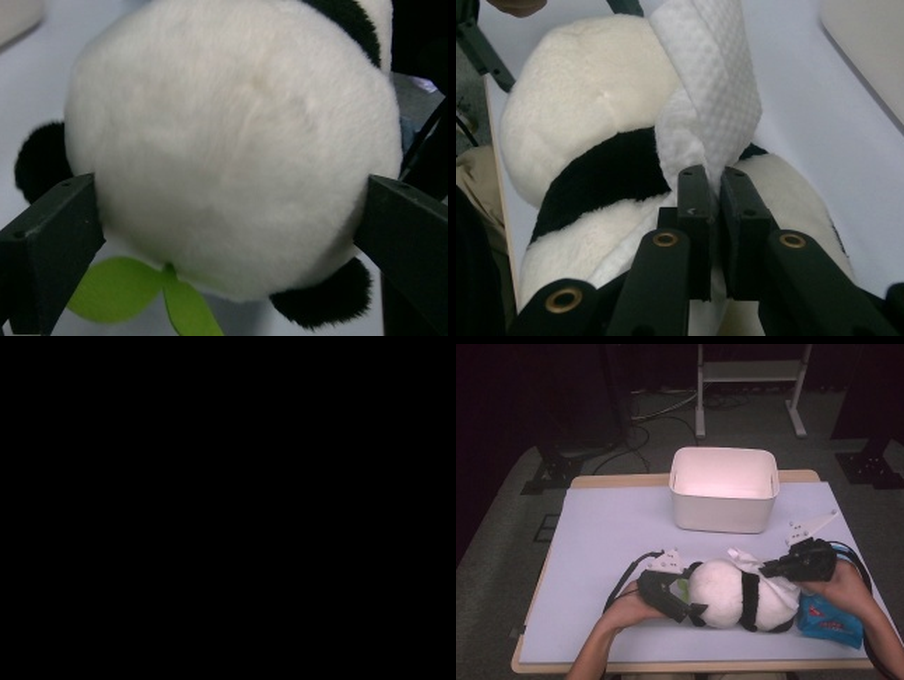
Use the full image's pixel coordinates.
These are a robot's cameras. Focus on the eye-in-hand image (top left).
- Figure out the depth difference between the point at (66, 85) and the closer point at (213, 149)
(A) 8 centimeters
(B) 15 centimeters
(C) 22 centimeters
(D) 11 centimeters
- (B) 15 centimeters
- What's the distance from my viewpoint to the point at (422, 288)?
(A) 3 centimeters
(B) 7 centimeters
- (B) 7 centimeters
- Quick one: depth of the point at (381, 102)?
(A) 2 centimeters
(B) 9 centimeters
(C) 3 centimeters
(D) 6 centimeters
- (B) 9 centimeters
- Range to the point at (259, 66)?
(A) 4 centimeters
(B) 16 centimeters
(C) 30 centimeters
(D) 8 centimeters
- (D) 8 centimeters
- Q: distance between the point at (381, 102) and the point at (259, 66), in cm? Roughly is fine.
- 4 centimeters
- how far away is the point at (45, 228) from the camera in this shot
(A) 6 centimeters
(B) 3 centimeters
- (A) 6 centimeters
